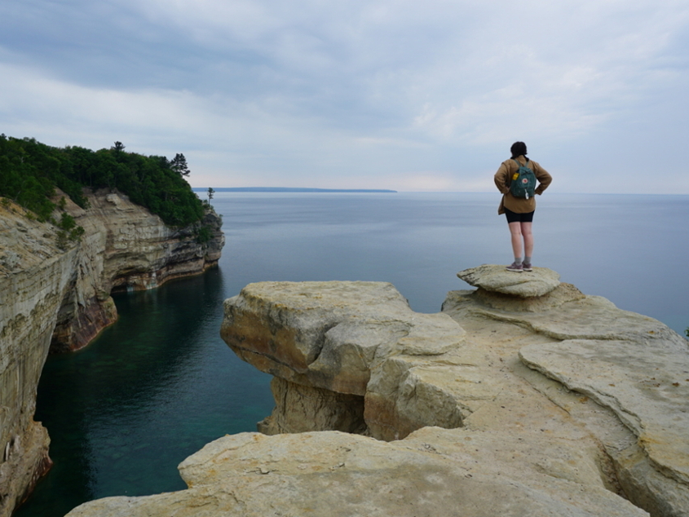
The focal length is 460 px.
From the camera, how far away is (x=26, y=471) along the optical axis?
2022cm

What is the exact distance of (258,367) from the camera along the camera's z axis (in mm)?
13310

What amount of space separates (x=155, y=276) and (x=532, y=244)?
57.3 meters

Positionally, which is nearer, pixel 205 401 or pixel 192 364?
pixel 205 401

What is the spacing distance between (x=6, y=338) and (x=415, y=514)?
19611mm

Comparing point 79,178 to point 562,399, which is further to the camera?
point 79,178

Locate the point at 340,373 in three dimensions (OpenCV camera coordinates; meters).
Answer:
(-0.09, 2.64, 10.59)

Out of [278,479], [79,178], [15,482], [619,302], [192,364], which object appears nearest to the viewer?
[278,479]

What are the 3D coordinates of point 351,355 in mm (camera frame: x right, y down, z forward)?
(167, 2168, 10310)

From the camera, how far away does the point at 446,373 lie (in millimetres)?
8501

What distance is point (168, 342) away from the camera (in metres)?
41.1

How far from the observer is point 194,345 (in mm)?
40372

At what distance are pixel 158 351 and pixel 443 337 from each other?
3452 cm

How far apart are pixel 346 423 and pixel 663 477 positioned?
9.18 meters

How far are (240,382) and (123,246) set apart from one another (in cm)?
3039

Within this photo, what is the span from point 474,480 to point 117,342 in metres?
42.1

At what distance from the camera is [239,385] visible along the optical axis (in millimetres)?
32084

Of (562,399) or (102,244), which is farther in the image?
(102,244)

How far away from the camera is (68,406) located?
2934cm

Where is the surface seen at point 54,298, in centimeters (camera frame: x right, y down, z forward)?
(-1550, 217, 2500)

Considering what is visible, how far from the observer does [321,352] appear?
11.1 meters

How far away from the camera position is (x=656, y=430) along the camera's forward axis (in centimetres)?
600

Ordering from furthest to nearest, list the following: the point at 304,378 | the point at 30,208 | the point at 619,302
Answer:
the point at 619,302, the point at 30,208, the point at 304,378
